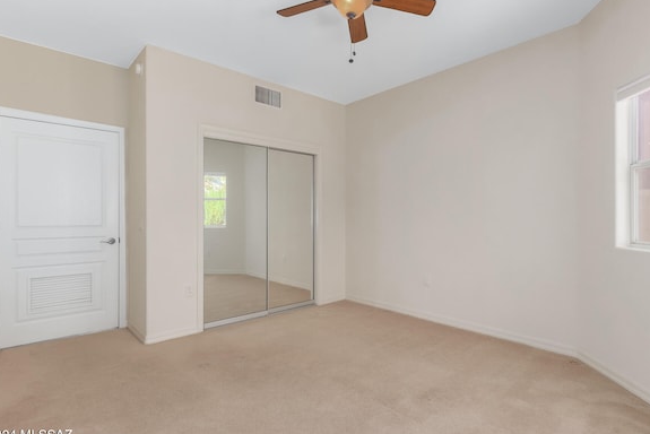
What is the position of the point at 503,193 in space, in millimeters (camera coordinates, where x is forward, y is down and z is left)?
(3293, -226, -1745)

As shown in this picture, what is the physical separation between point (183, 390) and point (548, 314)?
303cm

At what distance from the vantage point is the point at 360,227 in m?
4.80

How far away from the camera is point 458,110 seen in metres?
3.65

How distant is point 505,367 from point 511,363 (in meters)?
0.12

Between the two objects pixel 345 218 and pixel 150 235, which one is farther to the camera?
pixel 345 218

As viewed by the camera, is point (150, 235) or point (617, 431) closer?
point (617, 431)

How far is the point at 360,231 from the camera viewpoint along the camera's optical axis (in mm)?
4803

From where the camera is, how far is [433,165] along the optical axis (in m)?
3.89

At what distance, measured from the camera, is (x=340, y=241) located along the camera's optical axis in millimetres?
4973

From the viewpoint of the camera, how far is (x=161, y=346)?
3.22m

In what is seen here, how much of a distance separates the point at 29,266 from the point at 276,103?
3000 millimetres

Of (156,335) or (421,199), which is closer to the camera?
(156,335)

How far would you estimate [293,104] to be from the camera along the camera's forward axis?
14.6 ft

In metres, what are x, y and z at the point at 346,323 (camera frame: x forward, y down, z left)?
(3.86, 1.20, -0.25)

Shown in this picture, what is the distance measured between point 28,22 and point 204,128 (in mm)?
1548

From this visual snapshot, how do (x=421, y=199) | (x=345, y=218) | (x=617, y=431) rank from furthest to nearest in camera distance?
(x=345, y=218) → (x=421, y=199) → (x=617, y=431)

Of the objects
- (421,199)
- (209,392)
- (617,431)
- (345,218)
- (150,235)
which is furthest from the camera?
(345,218)

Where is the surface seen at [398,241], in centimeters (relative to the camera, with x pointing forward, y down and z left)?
(429, 30, -93)

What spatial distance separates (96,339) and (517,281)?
13.3 feet

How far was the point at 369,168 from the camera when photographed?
184 inches

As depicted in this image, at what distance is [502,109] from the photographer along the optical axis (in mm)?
3294

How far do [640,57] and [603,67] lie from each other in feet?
1.15
